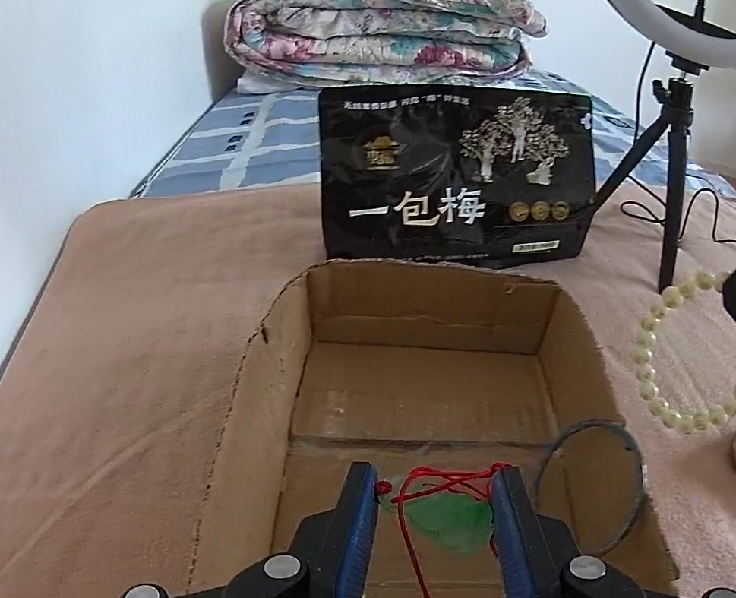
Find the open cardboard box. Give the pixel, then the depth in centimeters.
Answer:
(429, 314), 29.5 centimeters

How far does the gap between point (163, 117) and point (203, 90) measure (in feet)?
0.86

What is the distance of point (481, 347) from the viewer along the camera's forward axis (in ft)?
0.98

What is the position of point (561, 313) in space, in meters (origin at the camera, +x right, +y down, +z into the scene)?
(0.116, 0.007, 0.265)

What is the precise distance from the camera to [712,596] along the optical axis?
0.05 meters

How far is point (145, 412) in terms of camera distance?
10.59 inches

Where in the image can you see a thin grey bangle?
(596,482)

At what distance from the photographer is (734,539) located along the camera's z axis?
7.07 inches

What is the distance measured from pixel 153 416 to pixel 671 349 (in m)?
0.38

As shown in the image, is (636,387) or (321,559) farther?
(636,387)

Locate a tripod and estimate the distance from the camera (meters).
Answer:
(695,33), 0.278 meters

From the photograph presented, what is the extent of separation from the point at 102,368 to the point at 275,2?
2.901 feet

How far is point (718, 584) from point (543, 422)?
14.5 centimetres

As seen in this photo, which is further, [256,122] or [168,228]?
[256,122]

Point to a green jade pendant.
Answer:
(456, 523)

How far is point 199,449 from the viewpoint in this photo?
0.25m

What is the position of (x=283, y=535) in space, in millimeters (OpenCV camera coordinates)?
(-44, 113, 206)

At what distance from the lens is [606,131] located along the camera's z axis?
0.86 metres

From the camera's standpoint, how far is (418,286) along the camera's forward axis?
28.4 centimetres

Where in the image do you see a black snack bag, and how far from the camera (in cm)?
[456, 185], 36.3 cm

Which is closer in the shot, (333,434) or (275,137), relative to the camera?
(333,434)

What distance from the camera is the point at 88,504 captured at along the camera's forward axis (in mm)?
214
